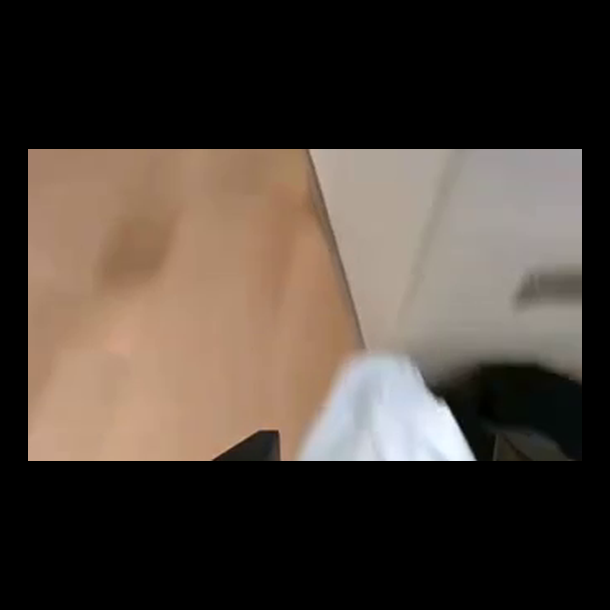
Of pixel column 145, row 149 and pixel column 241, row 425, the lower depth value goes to pixel column 241, row 425.
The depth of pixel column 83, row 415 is 33.7 cm.
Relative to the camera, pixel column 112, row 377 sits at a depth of 35.5 cm.
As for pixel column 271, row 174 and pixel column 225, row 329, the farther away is pixel column 271, row 174.
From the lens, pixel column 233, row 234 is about 44.5 cm away.
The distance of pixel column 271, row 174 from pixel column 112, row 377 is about 23.5 cm.
